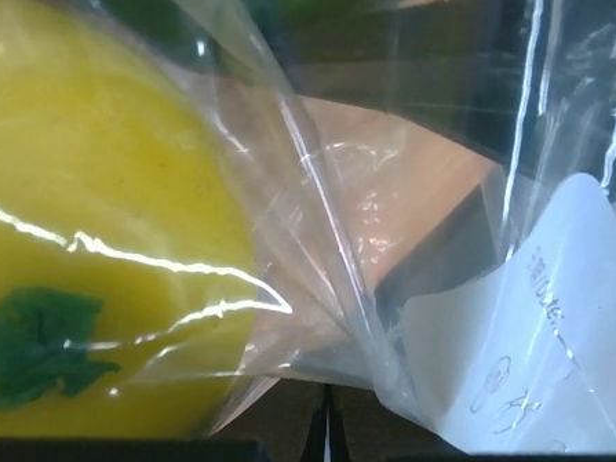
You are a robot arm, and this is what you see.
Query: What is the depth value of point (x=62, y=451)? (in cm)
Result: 3.4 cm
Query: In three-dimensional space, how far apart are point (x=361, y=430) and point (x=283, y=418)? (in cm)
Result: 1.3 cm
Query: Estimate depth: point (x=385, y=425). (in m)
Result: 0.081 m
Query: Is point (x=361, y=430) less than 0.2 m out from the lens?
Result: yep
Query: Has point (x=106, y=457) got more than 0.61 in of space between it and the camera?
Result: yep
